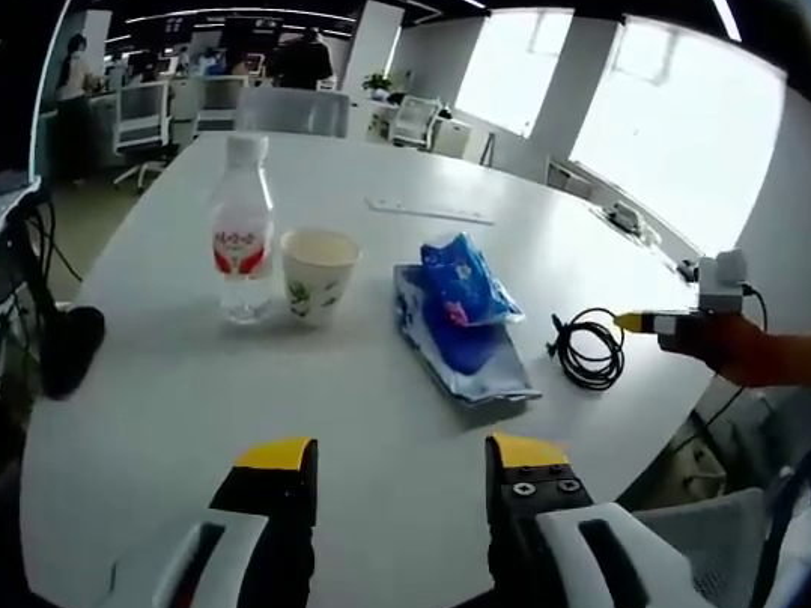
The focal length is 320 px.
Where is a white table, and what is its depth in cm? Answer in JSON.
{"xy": [214, 410], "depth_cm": 20.7}
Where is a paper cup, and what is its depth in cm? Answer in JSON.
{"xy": [318, 271], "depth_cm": 26.0}
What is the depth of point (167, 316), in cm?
25.6
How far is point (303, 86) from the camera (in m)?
2.170
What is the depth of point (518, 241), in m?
0.649
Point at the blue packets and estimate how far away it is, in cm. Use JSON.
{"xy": [462, 313], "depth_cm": 34.7}
